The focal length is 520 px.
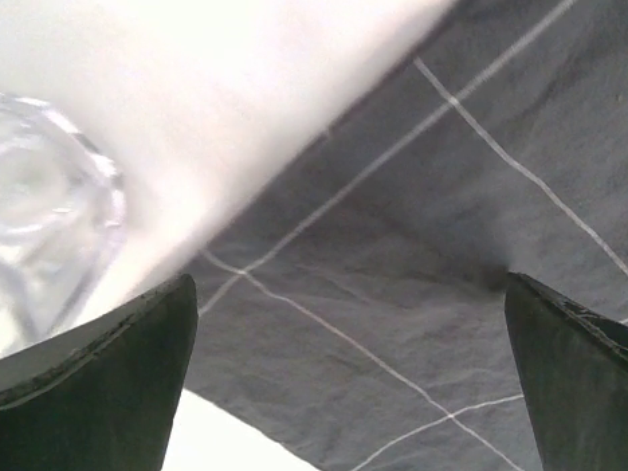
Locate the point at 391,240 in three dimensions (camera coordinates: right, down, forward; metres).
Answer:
(0.022, 0.001, 0.148)

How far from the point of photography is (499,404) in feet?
0.599

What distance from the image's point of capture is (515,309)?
137 millimetres

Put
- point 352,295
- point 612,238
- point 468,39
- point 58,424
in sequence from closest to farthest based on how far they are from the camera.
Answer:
point 58,424 < point 468,39 < point 612,238 < point 352,295

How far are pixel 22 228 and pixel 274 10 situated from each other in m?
0.107

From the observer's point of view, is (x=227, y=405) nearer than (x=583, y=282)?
No

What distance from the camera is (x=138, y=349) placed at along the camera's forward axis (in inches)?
4.44

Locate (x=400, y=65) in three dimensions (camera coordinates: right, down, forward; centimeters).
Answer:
(2.1, -4.1, 12.2)

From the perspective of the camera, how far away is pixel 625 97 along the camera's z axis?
113mm

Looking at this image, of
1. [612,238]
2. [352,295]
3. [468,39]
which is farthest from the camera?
[352,295]

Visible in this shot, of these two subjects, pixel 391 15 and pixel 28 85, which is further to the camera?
pixel 28 85

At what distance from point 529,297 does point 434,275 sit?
33 millimetres

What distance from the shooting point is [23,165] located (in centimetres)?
16.1

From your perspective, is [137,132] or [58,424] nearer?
[58,424]

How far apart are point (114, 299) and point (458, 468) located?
14.9 cm

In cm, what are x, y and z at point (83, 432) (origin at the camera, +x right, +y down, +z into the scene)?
(-3.9, 3.3, 9.2)

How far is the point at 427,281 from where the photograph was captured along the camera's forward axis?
0.508 ft

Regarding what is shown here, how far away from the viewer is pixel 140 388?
11.4 cm

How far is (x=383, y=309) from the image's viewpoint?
0.165 meters

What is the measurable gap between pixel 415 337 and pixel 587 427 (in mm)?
78

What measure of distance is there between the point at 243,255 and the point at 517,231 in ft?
0.266

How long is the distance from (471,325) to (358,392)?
2.12 inches

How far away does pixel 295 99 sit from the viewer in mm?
134
